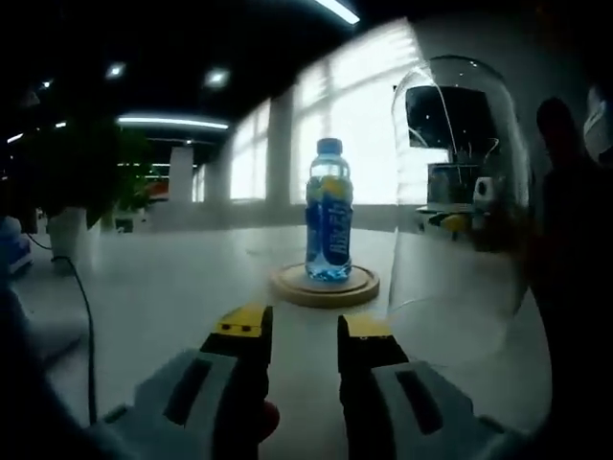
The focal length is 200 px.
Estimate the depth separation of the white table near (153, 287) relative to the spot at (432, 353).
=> 120 millimetres, approximately.
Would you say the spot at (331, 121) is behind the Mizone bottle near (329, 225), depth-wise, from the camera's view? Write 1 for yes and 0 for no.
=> 1
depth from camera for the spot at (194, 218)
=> Around 1017 millimetres.
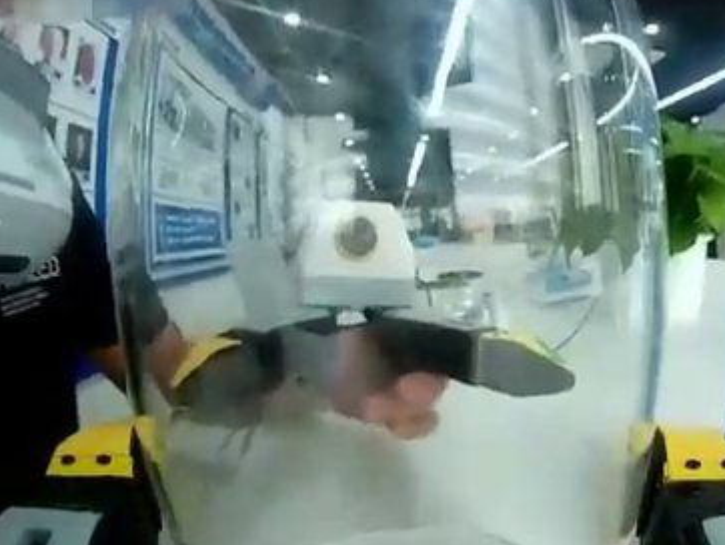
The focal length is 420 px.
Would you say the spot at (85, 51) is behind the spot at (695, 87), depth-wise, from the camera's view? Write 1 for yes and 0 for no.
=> 0
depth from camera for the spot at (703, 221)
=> Around 406 millimetres.
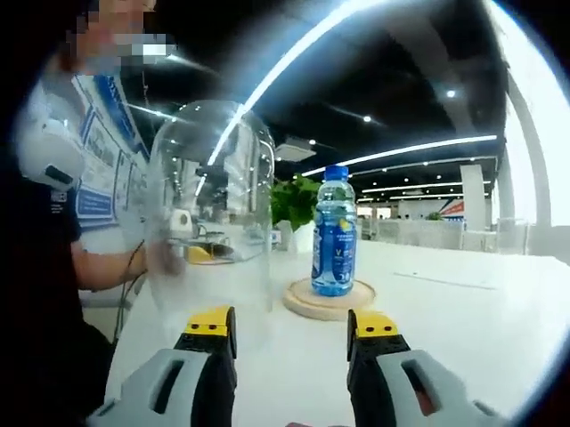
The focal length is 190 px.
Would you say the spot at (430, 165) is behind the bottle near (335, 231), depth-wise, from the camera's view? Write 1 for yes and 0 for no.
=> 1
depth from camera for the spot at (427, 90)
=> Around 1749 millimetres.
